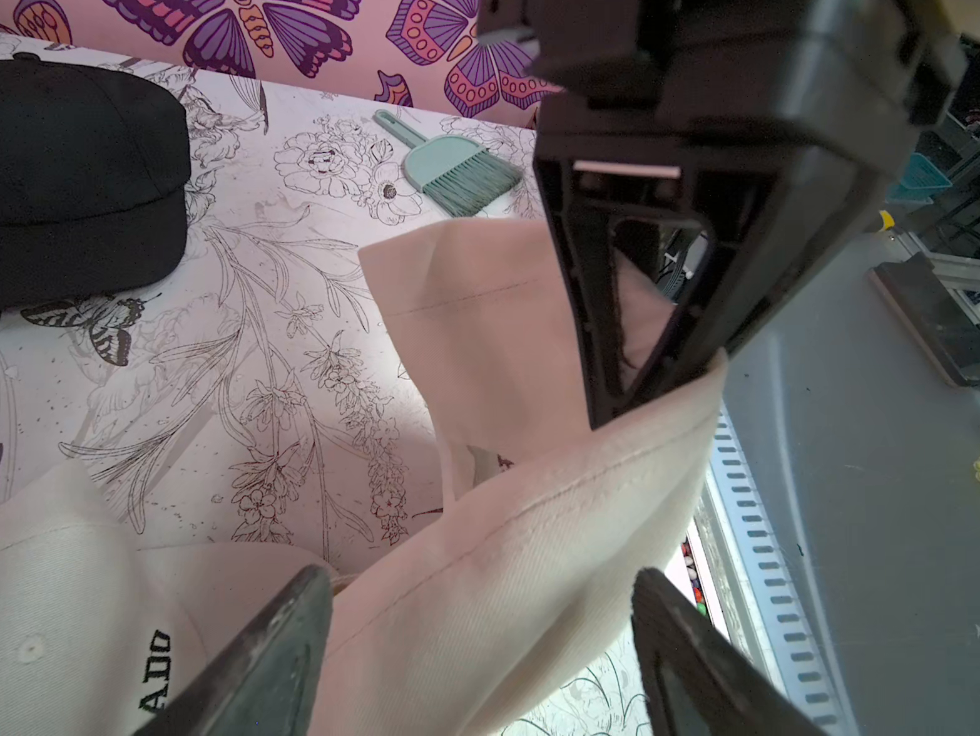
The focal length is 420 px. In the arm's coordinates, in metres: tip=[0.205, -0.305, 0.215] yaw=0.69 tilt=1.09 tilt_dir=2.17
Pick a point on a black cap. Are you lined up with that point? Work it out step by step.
Black cap: pixel (47, 155)
Where the gripper would land if lowered vertically: (484, 590)
Gap right in the image ≈ -0.317 m
Gap up in the image ≈ 0.289 m
Image right, in the arm's axes = (cos(yaw), sin(yaw)) = (cos(0.69), sin(0.69)) = (0.771, 0.637)
Image up, in the arm's axes = (-sin(yaw), cos(yaw)) = (-0.637, 0.771)
Move = gap right * image right + gap up * image up = -0.317 * (0.771, 0.637) + 0.289 * (-0.637, 0.771) = (-0.428, 0.021) m
New position = tip + move = (0.205, -0.305) + (-0.428, 0.021) = (-0.223, -0.284) m
Distance to move = sqrt((-0.428)^2 + 0.021^2) = 0.429 m
Lined up (within 0.02 m)? 0.429 >= 0.02, so no
